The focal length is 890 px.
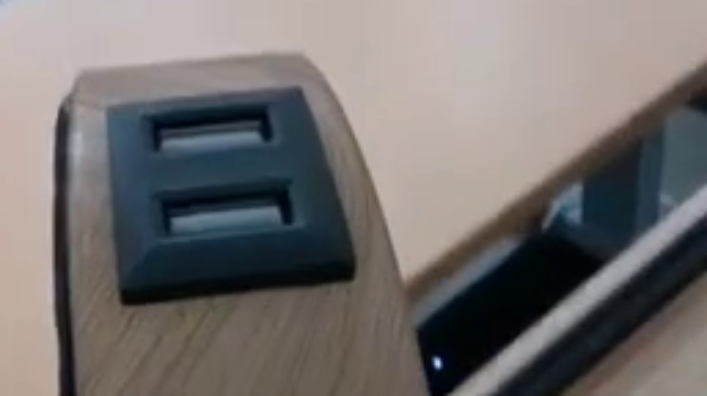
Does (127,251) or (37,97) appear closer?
(127,251)

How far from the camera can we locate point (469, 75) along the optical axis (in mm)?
755

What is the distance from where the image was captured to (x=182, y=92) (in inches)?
4.29

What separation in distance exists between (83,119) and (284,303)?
3.6 centimetres

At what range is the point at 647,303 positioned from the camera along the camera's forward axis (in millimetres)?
524

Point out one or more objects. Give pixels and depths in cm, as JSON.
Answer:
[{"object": "black switch block", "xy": [218, 193], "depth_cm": 9.6}]

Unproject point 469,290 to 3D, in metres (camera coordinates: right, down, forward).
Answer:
(0.072, 0.061, 0.593)

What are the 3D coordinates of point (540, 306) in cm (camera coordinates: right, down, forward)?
(11.1, 6.8, 56.5)

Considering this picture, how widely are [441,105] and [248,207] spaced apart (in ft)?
2.120

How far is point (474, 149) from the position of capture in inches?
27.11

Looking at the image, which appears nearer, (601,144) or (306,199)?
(306,199)

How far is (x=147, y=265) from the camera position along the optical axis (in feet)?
0.287

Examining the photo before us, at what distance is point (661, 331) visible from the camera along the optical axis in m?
0.520

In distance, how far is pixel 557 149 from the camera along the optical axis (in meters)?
0.673

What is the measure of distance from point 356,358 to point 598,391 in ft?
1.447

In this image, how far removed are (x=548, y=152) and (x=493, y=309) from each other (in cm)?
14.9

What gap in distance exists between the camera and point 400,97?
0.754m
